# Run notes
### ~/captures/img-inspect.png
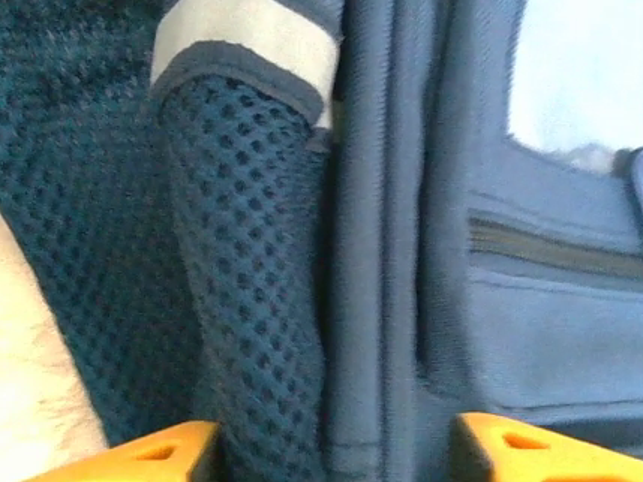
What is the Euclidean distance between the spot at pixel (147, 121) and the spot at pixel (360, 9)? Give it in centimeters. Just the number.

4.3

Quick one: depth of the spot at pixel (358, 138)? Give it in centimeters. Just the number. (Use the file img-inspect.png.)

9.5

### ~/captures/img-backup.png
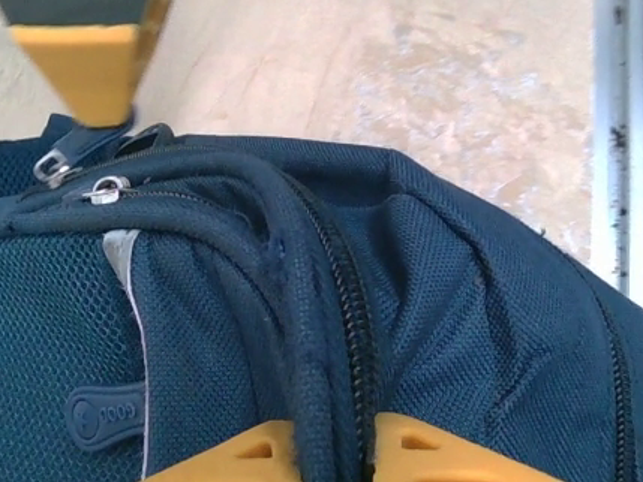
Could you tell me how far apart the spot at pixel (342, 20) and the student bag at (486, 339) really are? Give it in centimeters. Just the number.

27.5

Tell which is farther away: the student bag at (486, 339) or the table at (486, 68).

table

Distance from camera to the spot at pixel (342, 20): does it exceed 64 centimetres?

no

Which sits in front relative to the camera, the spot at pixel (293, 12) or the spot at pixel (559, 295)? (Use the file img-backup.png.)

spot at pixel (559, 295)

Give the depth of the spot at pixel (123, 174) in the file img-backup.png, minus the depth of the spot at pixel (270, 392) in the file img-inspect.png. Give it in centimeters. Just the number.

7.6

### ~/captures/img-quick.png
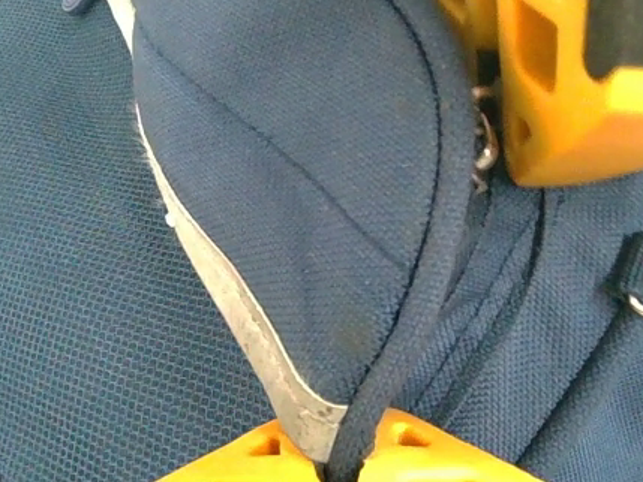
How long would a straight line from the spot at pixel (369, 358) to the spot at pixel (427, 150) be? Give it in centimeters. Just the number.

2.8

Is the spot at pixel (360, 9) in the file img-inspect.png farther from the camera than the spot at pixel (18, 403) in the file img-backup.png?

no

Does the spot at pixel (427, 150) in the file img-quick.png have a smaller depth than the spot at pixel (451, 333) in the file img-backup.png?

yes

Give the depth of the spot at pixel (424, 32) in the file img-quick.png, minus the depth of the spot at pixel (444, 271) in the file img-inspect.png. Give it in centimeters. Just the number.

-4.5

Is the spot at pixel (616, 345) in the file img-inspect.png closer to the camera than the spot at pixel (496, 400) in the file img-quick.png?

no

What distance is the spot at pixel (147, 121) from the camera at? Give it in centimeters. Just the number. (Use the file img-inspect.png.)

10.6

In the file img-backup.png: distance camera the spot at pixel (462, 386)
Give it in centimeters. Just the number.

13.5

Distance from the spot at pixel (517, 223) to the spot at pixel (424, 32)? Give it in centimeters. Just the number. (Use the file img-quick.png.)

3.8

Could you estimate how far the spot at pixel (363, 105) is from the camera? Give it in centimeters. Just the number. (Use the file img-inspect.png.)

9.6

